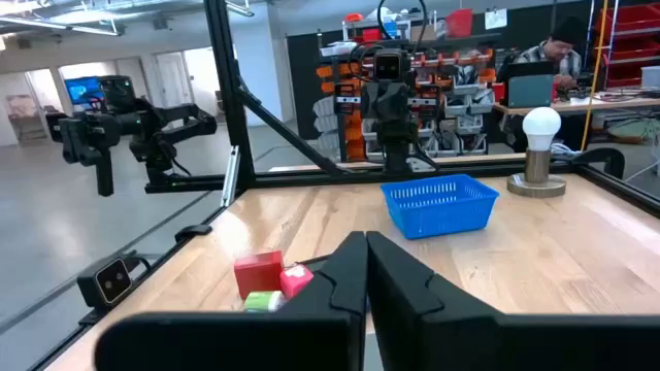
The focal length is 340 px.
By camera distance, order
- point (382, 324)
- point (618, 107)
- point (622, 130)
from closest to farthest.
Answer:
point (382, 324) → point (618, 107) → point (622, 130)

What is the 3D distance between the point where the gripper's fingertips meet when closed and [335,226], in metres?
0.463

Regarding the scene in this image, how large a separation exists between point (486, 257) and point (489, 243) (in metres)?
0.037

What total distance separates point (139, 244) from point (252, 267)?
8.792 feet

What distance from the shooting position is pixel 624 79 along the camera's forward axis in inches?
117.12

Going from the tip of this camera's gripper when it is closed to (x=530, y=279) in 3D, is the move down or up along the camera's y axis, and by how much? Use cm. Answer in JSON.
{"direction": "down", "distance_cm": 8.8}

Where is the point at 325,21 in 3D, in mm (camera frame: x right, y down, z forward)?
(-76, -2004, 4029)

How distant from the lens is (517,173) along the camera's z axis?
0.711 m

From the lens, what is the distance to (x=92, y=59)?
13.522 feet

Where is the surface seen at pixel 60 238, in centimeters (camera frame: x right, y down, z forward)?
(-223.8, 42.5, 273.9)

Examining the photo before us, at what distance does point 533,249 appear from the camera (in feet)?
1.441

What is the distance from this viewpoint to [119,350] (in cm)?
3.5

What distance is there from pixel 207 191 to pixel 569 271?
750 millimetres

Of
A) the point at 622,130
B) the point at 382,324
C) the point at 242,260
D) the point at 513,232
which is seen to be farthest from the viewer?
the point at 622,130

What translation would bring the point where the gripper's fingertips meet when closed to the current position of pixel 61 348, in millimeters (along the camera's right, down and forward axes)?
(-292, 150, 237)

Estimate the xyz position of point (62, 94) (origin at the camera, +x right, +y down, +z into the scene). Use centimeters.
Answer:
(-324.6, -112.0, 400.3)

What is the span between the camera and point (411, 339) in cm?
6.1

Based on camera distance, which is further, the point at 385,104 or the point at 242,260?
the point at 385,104

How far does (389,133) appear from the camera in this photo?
71.9 cm

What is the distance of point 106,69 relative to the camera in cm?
415.9

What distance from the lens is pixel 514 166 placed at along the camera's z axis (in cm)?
71.2

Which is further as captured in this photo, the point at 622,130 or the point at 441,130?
the point at 622,130

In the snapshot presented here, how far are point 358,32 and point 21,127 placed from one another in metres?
4.121

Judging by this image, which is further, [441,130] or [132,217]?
[132,217]

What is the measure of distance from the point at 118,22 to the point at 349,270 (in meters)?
5.217

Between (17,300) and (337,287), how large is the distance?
9.105 ft

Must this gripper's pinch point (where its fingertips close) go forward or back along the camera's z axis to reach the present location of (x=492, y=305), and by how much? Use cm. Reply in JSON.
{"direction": "forward", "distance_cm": 24.2}
